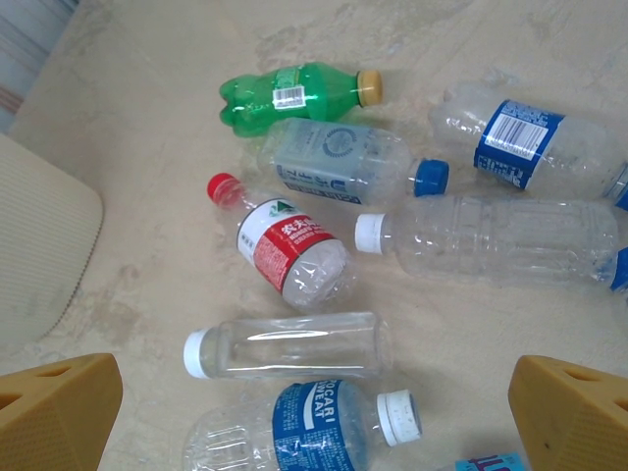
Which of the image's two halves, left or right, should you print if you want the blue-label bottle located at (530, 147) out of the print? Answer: Left.
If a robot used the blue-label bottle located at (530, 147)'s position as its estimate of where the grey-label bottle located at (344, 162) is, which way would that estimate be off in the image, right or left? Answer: Right.
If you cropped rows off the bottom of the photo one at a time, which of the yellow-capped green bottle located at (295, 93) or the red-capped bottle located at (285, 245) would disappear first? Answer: The red-capped bottle.
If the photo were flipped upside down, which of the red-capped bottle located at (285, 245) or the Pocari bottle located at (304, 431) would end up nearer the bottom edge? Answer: The red-capped bottle.
